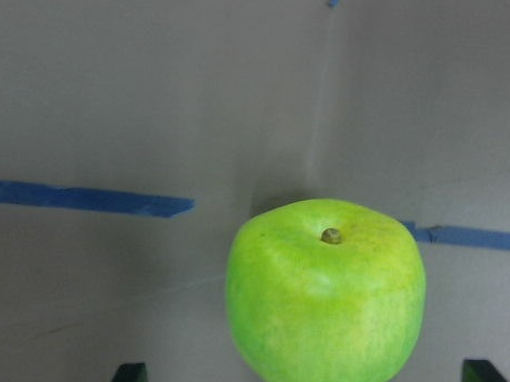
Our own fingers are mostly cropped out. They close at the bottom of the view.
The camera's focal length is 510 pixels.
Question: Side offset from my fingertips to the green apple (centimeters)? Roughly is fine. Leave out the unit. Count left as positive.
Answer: -1

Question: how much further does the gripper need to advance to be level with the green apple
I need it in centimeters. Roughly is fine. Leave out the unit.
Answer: 2

